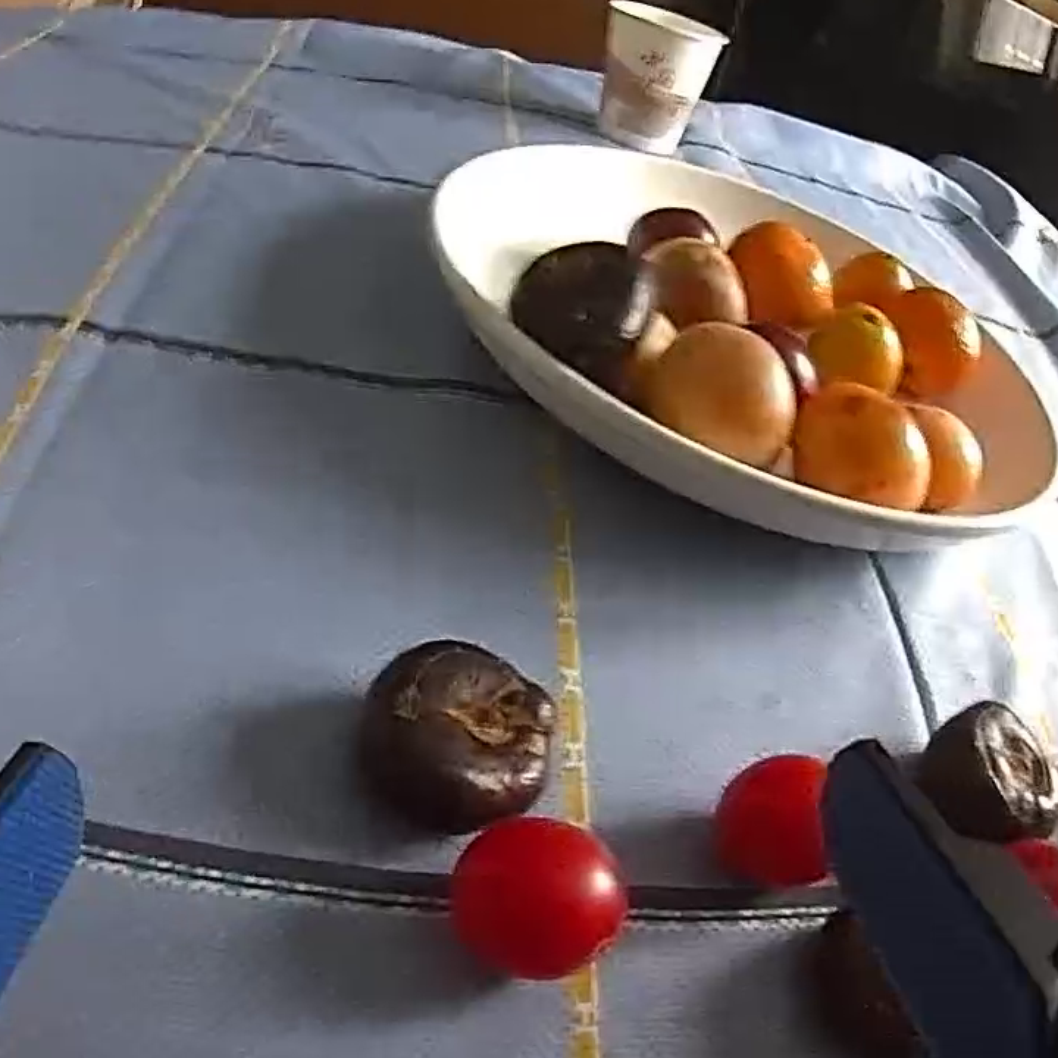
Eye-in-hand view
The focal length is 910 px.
As the image shows it, is the paper cup left or right of the big dark fruit at pixel (459, 729)?
Answer:
right
Is the big dark fruit at pixel (459, 729) slimmer than 6 centimetres?
Answer:
yes
Within the camera frame, is the red tomato at pixel (540, 895) situated up or down from the paper cup?
Answer:
down
In terms of distance from the camera, is the paper cup closer or farther than the red tomato at pixel (540, 895)?
Answer:
farther
If the big dark fruit at pixel (459, 729) is the reference, is the paper cup farther from the camera or closer?
Answer:
farther
Down or up in the picture: which way must the big dark fruit at pixel (459, 729) go to end up at the paper cup?
Answer:
up
